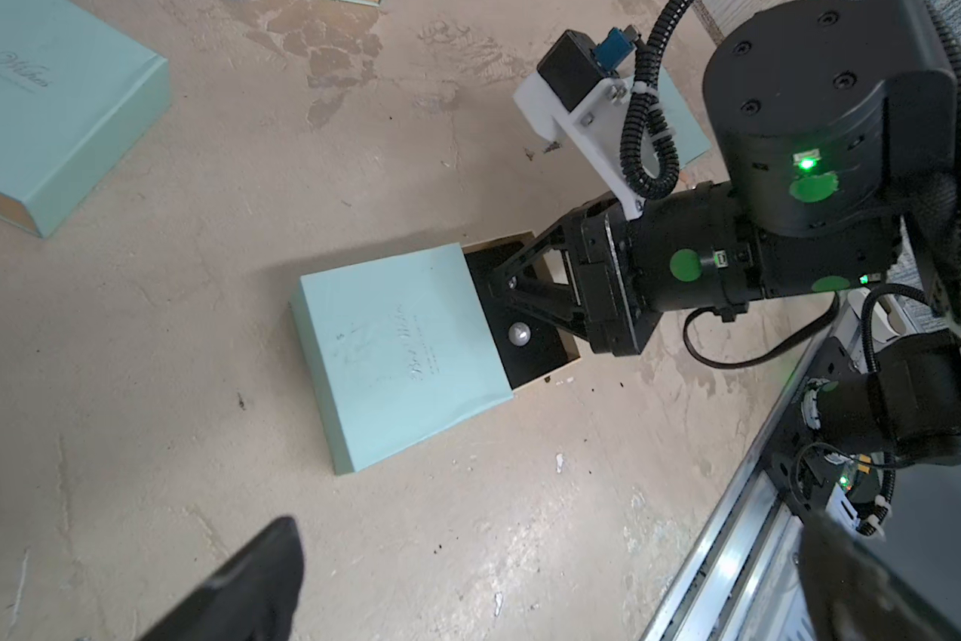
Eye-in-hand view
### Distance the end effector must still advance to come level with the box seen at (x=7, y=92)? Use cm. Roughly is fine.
15 centimetres

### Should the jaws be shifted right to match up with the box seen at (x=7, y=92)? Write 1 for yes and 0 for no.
0

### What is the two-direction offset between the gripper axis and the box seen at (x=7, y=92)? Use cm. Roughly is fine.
left: 22 centimetres, up: 5 centimetres

